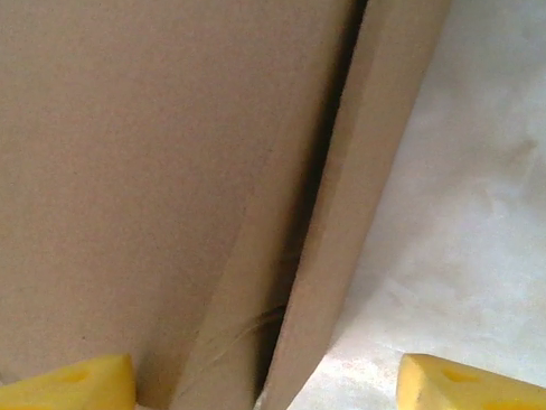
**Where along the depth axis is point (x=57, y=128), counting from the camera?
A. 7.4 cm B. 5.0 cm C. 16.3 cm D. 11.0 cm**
D

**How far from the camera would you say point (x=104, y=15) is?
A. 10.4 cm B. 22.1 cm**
A

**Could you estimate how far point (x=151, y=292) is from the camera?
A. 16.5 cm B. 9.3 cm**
B

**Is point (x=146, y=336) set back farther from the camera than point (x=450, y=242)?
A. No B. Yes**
A

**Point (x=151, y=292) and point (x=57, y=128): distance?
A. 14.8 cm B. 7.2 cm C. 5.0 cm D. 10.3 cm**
C

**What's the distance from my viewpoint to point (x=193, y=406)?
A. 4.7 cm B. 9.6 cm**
B

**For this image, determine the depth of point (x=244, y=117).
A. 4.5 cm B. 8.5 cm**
B

